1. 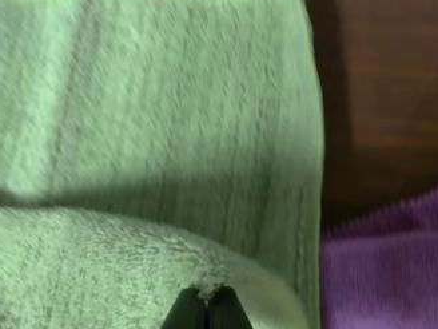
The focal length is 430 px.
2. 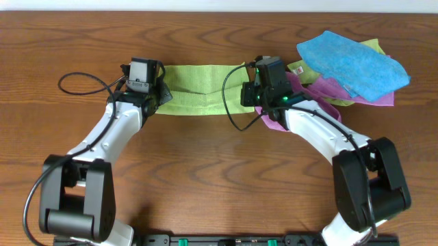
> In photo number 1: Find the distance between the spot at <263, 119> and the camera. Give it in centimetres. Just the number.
17.8
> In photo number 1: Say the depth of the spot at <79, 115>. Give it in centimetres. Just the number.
19.9
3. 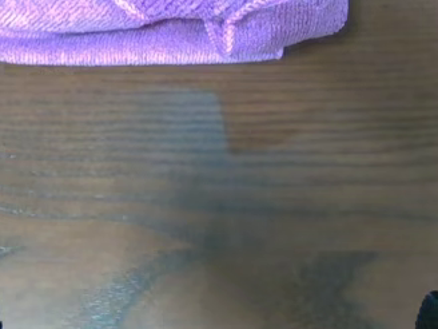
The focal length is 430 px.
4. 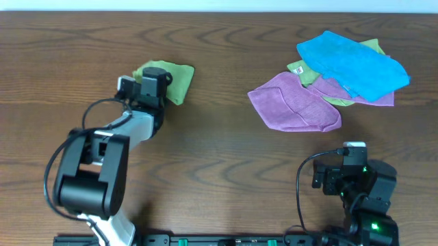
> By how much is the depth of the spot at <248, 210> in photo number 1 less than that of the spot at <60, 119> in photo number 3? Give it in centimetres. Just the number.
3.6
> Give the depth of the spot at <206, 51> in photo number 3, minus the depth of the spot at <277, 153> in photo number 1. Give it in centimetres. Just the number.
3.8
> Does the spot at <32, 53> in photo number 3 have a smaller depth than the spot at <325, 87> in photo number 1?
No.
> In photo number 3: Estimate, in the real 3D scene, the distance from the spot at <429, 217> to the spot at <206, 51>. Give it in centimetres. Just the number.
12.9
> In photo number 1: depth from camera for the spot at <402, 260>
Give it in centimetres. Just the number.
14.5
